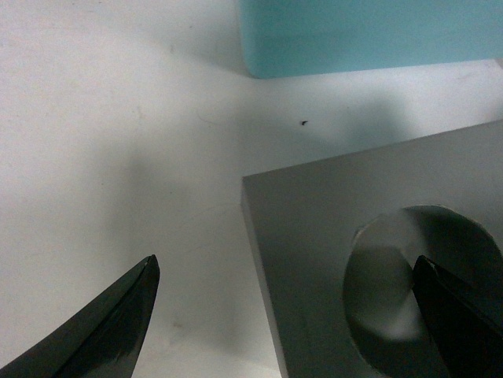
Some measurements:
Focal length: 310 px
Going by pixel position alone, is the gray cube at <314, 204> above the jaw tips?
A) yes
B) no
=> A
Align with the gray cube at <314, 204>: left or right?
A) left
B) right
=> B
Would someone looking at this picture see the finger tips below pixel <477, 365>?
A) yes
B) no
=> B
